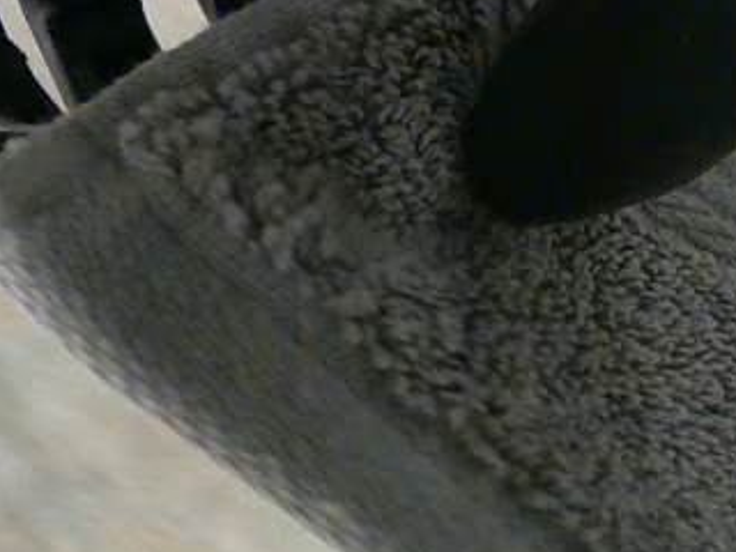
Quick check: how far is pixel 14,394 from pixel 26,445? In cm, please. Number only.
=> 3.8
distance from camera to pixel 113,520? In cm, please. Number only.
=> 65.1
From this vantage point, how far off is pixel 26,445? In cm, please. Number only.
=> 64.2
